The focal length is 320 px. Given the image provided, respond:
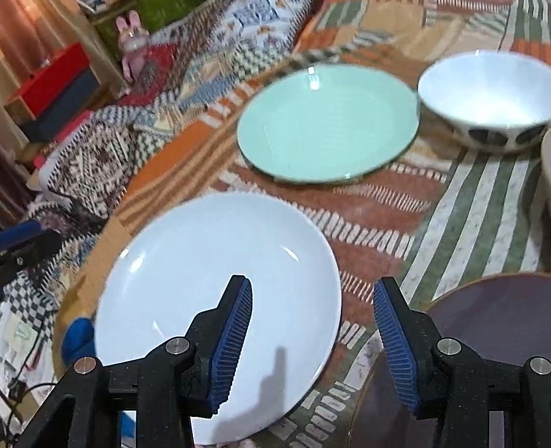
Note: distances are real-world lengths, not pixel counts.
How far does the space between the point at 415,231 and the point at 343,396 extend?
118mm

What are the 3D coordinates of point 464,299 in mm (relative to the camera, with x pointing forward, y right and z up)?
(154, 105, -44)

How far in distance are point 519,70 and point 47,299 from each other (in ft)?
2.469

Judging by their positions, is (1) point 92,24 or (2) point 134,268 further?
(1) point 92,24

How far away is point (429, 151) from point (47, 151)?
0.810 metres

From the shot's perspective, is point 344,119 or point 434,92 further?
point 344,119

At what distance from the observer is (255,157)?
0.951 feet

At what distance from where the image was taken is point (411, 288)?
0.593 ft

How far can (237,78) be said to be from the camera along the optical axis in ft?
1.792

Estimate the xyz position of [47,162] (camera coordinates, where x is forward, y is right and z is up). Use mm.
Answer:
(598, -537, 132)

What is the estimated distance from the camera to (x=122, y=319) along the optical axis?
0.753 feet

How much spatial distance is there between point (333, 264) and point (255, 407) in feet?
0.330

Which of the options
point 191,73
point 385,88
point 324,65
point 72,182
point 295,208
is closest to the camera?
point 295,208

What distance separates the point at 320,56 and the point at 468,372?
45.6 cm

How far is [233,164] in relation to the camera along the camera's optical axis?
1.025 feet

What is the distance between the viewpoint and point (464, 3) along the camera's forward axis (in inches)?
17.69

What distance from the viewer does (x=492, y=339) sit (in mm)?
136

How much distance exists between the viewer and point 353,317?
0.190 metres

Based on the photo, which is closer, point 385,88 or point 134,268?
point 134,268

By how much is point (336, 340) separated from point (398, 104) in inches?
9.22

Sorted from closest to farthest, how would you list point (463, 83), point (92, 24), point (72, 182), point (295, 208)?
point (295, 208), point (463, 83), point (72, 182), point (92, 24)

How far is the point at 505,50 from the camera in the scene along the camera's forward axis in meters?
0.328

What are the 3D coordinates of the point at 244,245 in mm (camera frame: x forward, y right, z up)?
(241, -23, -16)
